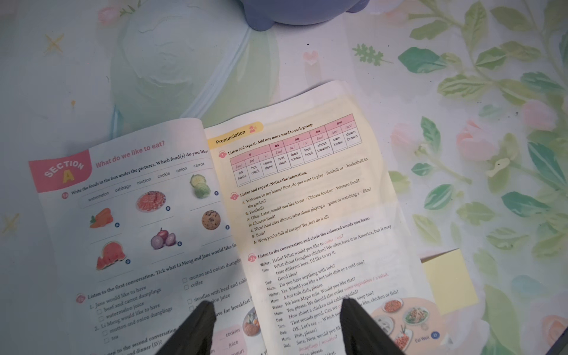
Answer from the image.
camera-nearest of the spot at pixel [244, 319] and the desk at [461, 77]: the spot at pixel [244, 319]
the open book at [307, 199] depth: 19.8 centimetres
the desk at [461, 77]–the spot at pixel [340, 59] distance: 13.7 centimetres
depth at the spot at pixel [288, 303]: 18.9 centimetres
